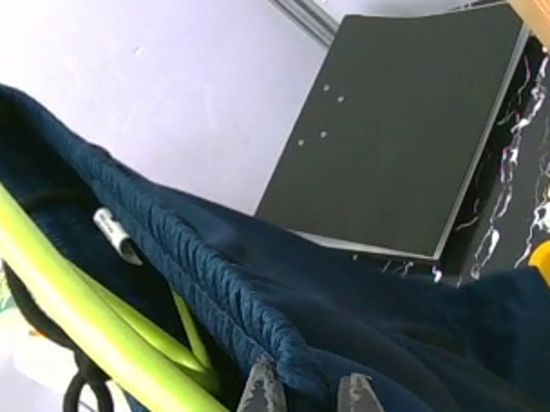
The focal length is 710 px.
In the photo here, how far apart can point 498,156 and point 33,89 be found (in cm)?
53.8

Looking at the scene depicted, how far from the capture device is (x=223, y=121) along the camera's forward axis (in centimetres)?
99.9

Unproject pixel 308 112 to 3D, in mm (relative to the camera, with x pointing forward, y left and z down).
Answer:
(949, -45, -119)

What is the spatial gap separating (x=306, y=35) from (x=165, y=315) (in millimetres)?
926

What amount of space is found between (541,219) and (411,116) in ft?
0.748

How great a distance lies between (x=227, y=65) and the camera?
1002mm

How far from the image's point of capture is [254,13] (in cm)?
102.5

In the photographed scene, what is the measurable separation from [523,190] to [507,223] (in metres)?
0.037

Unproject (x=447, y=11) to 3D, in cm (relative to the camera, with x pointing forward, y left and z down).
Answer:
(95.5, -22.9, -25.4)

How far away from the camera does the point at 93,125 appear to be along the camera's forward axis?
2.975 ft

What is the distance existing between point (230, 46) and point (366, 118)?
239 millimetres

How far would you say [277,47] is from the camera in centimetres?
104.4

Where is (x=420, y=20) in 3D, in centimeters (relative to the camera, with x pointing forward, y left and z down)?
(90.0, -18.2, -22.7)

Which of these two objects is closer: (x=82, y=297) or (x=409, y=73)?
(x=82, y=297)

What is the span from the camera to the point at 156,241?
0.189 metres

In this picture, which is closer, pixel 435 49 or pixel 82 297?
pixel 82 297

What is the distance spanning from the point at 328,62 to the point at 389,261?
1.021ft

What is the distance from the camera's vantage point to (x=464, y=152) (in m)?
0.766

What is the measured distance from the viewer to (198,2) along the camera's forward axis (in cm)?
98.1

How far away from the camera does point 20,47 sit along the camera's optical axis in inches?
34.11
